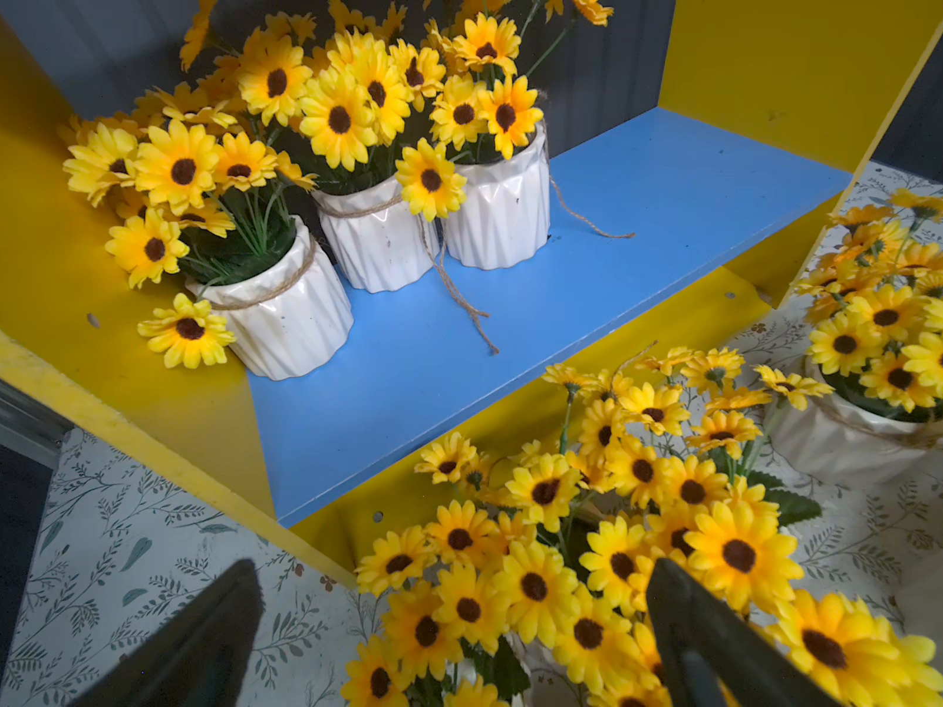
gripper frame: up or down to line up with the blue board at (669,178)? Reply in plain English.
Go up.
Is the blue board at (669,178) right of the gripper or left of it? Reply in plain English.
Right for the blue board at (669,178).
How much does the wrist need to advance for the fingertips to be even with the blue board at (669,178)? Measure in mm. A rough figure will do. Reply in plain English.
The blue board at (669,178): 328 mm.
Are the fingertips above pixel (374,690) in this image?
Yes.
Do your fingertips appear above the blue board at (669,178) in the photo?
No.
